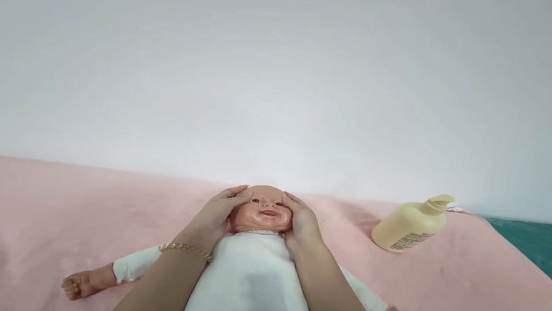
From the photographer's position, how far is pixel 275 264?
0.841 feet

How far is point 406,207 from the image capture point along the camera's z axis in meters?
0.36

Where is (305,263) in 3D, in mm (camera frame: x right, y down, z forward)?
(39, 190, 261)

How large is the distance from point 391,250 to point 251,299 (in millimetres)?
313

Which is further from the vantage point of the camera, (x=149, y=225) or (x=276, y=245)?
(x=149, y=225)

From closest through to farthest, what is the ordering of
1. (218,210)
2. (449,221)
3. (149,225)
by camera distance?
(218,210) → (149,225) → (449,221)

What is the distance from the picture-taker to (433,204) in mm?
338

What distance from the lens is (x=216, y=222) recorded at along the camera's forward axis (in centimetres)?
27.8

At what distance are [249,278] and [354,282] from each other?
15.6cm

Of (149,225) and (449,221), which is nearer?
(149,225)

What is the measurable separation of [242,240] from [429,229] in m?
0.30

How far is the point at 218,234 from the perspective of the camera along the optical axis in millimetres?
285

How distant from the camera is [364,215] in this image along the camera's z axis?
1.597 feet

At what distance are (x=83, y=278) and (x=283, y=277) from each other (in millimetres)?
252

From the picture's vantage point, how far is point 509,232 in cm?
54.4

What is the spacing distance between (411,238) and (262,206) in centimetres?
26.9

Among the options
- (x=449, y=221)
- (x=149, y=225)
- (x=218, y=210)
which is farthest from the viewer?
(x=449, y=221)

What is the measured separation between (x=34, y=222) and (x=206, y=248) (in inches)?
12.23

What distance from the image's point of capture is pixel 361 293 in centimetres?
25.8

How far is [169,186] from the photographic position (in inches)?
18.47

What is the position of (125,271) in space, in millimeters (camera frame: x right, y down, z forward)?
(-194, 196, 237)

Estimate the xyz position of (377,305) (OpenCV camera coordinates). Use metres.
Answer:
(0.131, 0.255, 0.246)
